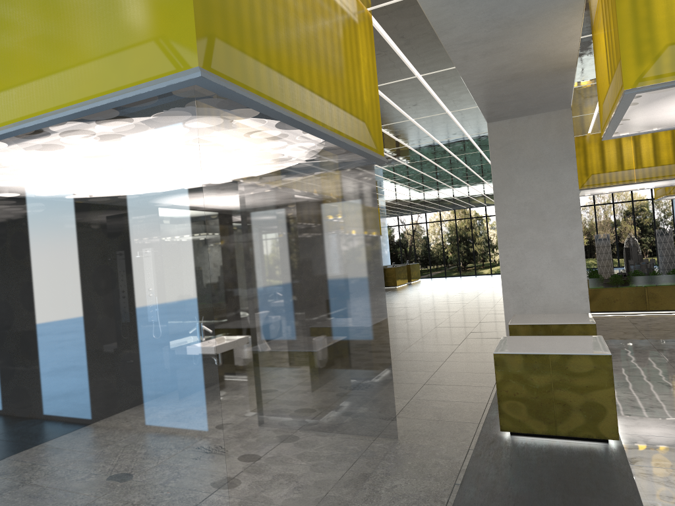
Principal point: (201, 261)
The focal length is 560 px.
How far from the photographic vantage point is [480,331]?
17048 millimetres

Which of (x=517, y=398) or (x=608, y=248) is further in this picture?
(x=608, y=248)

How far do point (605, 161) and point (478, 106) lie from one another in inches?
399

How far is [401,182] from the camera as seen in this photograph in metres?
27.1

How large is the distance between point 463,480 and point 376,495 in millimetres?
1057

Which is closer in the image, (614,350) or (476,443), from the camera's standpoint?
(476,443)

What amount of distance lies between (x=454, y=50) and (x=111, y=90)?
5.91 m

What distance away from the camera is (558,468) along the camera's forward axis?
6377mm

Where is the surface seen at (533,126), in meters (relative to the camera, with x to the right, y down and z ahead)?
(7.32, -2.96, 12.36)

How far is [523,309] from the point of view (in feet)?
41.3

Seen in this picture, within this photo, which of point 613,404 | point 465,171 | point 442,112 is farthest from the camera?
point 465,171

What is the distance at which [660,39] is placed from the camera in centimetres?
603

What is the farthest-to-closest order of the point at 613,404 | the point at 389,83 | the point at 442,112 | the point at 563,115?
the point at 442,112 > the point at 563,115 > the point at 389,83 > the point at 613,404

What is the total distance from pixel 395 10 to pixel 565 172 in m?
6.93

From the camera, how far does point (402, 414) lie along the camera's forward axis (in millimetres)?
8972

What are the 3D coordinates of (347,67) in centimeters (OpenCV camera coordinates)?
(175, -231, 669)

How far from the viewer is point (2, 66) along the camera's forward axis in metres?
4.80

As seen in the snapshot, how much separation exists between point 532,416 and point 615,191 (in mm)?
17467

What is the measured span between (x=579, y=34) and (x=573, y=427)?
5253mm

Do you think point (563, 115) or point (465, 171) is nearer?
point (563, 115)

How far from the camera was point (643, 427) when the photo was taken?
294 inches

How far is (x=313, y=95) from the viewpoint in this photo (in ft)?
18.5

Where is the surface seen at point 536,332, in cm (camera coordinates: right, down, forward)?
(585, 124, 982)
